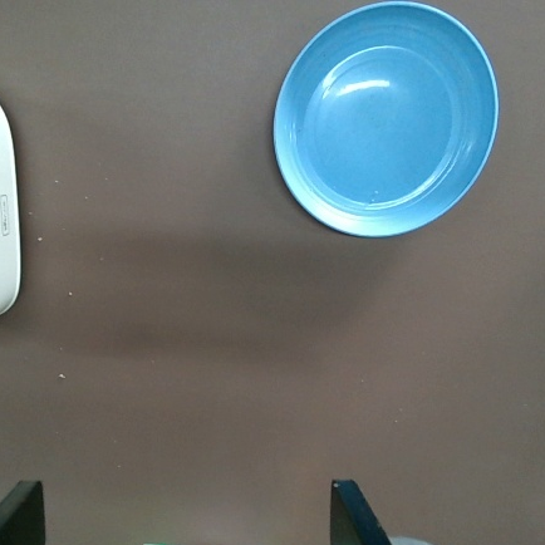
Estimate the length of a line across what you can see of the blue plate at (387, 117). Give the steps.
Real size ≈ 19.8 cm
Edges: (309, 42), (462, 195)
Apparent size = √((462 - 309)² + (195 - 42)²) = 216 px
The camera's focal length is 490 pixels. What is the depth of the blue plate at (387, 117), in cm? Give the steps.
Distance = focal length · real size / apparent size = 490 · 19.8 / 216 = 44.9 cm
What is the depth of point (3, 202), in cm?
44.4
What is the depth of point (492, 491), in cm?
59.8
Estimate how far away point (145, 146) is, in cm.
46.8
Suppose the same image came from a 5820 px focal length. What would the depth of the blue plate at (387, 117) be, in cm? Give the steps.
Distance = focal length · real size / apparent size = 5820 · 19.8 / 216 = 533.5 cm
